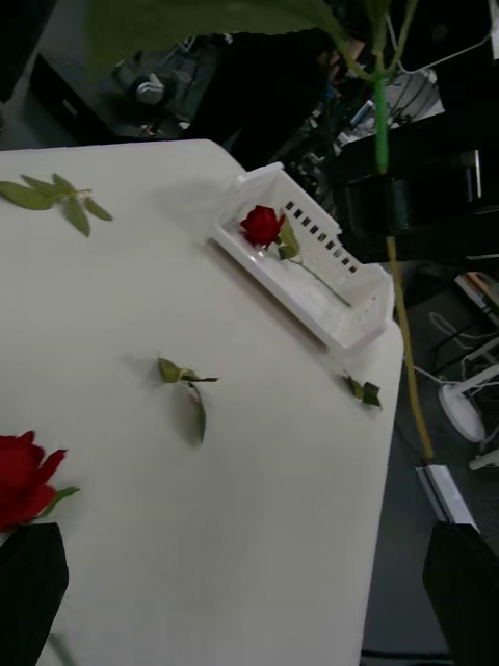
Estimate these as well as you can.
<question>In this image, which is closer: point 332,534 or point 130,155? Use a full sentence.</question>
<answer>Measured from the camera, the closer of point 332,534 and point 130,155 is point 332,534.</answer>
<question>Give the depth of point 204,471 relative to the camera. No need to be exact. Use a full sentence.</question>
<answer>The distance between the camera and point 204,471 comes out to 44 cm.</answer>
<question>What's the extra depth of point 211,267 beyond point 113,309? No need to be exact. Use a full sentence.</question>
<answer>Relative to the camera, point 211,267 is deeper than point 113,309 by 19 cm.</answer>
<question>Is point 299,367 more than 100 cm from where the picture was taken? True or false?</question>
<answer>False</answer>
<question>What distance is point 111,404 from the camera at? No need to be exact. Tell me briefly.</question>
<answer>Judging by eye, point 111,404 is 42 cm from the camera.</answer>
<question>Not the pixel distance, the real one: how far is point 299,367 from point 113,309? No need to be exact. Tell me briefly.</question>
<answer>From point 299,367 to point 113,309 it is 32 cm.</answer>
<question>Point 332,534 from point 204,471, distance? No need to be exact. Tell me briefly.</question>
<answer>Between point 332,534 and point 204,471, the distance is 19 cm.</answer>
